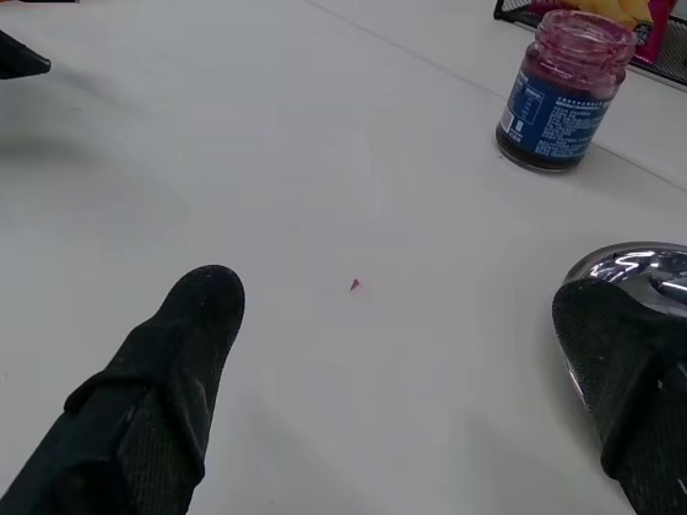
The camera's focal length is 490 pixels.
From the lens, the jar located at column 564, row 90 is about twenty-six centimetres away.
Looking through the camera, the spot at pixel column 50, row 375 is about seventeen centimetres away.
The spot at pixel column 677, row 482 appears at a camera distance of seven centimetres.
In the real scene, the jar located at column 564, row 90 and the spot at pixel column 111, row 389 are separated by twenty-seven centimetres, point to point.
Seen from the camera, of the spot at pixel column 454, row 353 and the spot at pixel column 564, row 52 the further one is the spot at pixel column 564, row 52.
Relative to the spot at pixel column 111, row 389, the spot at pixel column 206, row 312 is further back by two centimetres.
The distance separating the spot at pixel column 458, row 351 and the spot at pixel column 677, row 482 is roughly thirteen centimetres.
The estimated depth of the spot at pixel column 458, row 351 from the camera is twenty centimetres.
